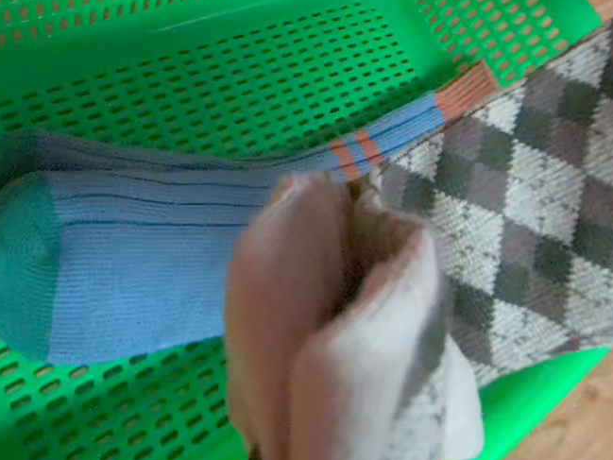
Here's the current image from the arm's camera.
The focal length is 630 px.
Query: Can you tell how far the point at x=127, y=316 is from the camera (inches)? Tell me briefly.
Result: Close to 10.5 inches.
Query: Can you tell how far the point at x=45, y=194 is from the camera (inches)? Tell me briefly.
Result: Approximately 10.2 inches.
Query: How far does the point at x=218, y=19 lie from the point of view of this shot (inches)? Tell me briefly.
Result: Approximately 13.8 inches.
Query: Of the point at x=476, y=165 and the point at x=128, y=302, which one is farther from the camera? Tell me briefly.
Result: The point at x=128, y=302 sits farther back.
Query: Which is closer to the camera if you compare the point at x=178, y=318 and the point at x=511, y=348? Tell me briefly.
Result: The point at x=511, y=348 is closer.
